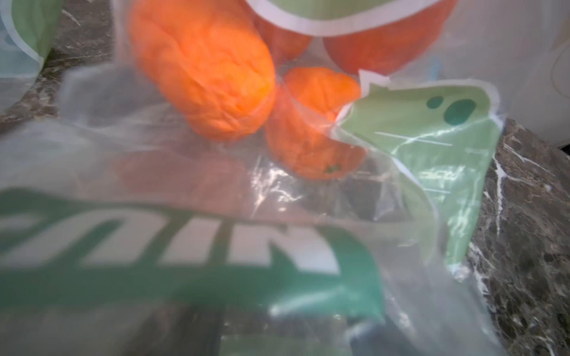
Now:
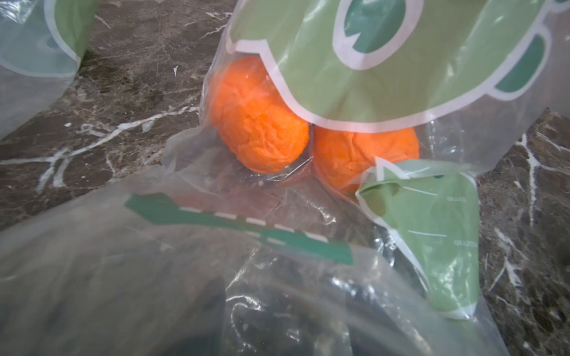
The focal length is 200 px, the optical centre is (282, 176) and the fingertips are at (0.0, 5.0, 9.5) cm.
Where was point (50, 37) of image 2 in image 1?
[7, 34]
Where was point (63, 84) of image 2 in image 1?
[22, 86]
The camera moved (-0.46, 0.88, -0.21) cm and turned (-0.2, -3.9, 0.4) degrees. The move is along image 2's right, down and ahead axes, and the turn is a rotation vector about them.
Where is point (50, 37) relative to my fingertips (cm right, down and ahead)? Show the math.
Same point in image 1: (7, 34)
Lens distortion: small
With the camera's turn undone = (7, 34) rotated by (0.2, 3.9, -0.4) degrees = (42, 47)
Shift in y = 47 − 37 = 10 px
Pixels from centre = 47 − 176 = -129 px
Depth = (focal length × move down − pixels from centre × move ahead) ÷ shift = (200 × 0.88 − (-129) × (-0.21)) ÷ 10 = (176 − 27.09) ÷ 10 = 148.91 ÷ 10 = 14.9 cm
Right of the camera ≈ -17.3 cm
Down from the camera ≈ -9.8 cm
From the fingertips = (right, down, depth) − fingertips = (-17.3, -9.8, 14.9) − (0.0, 5.0, 9.5) = (-17.3, -14.8, 5.4) cm
Between the fingers? no
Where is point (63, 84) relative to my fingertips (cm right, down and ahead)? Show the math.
Same point in image 1: (22, 86)
Lens distortion: small, but non-square pixels can throw off triangulation
Depth by eye ≈ 16.7 cm
Right of the camera ≈ -18.4 cm
Down from the camera ≈ -7.2 cm
From the fingertips = (right, down, depth) − fingertips = (-18.4, -7.2, 16.7) − (0.0, 5.0, 9.5) = (-18.4, -12.2, 7.2) cm
Between the fingers? no
